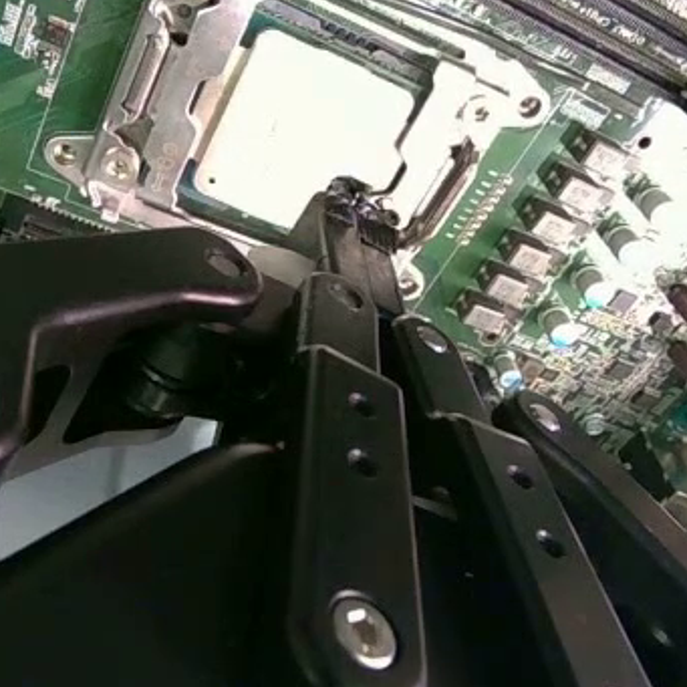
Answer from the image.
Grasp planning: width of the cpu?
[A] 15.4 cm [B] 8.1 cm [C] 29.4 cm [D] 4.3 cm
[D] 4.3 cm
